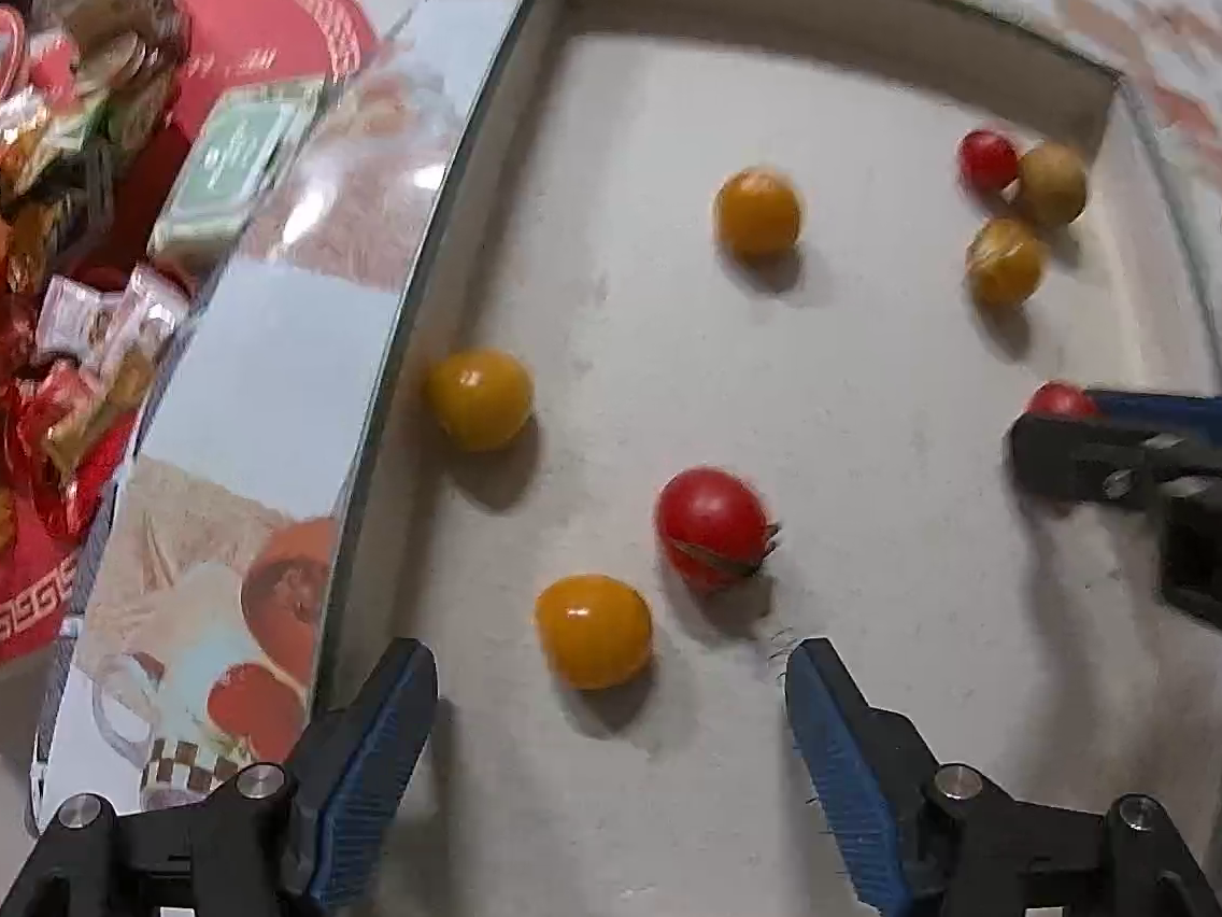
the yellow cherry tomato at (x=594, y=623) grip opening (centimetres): 2
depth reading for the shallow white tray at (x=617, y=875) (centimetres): 12
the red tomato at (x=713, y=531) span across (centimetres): 2
